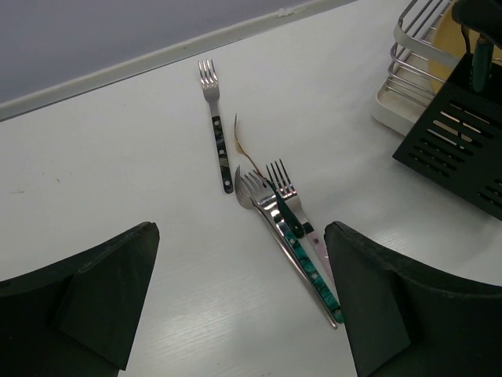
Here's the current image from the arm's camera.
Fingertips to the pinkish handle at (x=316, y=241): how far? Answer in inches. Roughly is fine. 9 inches.
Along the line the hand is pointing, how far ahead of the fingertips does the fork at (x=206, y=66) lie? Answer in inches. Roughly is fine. 15 inches.
